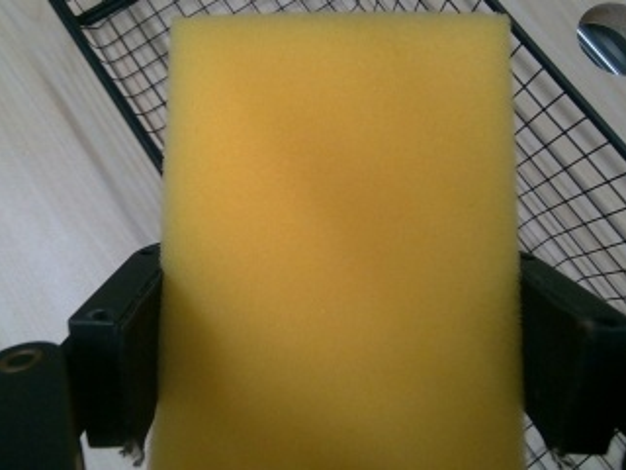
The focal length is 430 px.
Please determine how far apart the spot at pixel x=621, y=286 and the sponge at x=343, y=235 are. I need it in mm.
The vector from the spot at pixel x=621, y=286 to the sponge at x=343, y=235 has a length of 225mm.

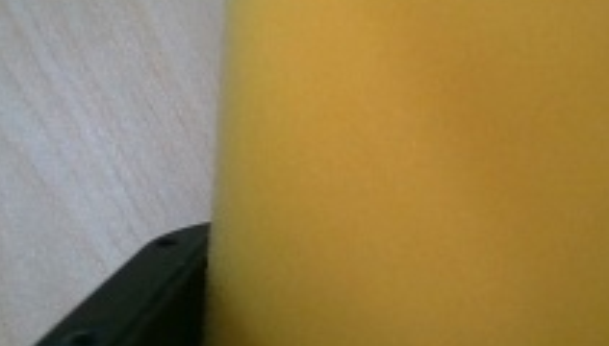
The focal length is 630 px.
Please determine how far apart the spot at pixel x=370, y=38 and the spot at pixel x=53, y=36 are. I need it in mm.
The vector from the spot at pixel x=370, y=38 to the spot at pixel x=53, y=36 has a length of 78mm.

